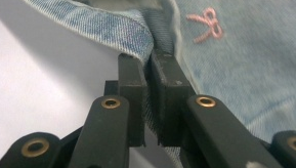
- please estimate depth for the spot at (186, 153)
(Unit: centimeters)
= 8.0
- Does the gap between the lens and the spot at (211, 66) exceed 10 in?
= No
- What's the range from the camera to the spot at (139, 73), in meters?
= 0.087
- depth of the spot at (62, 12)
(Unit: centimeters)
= 10.7
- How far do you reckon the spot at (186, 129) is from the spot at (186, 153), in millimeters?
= 8
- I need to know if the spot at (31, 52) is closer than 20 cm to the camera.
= Yes
